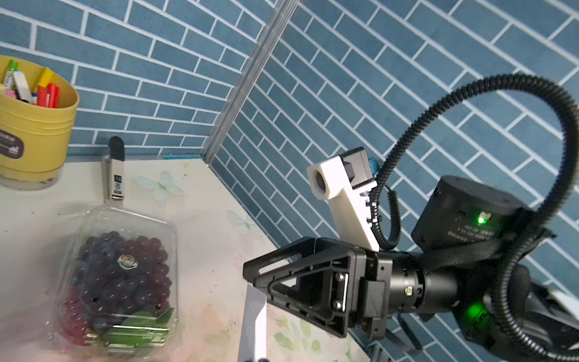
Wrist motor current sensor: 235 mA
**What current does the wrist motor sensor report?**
The wrist motor sensor reports a current of 235 mA.

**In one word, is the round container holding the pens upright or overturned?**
Upright

**I'm checking: the surface at (225, 300) further than 30 cm from the camera?**
Yes

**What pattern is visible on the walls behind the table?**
The walls have a pattern of blue rectangular bricks separated by pale lines.

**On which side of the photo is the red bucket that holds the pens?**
The bucket that holds the pens is yellow rather than red, and it is on the left side.

**Compute the depth of the sticker at pixel (128, 262) in camera coordinates. Report lengths in centimeters. Reply in plain English.**
About 32.4 cm.

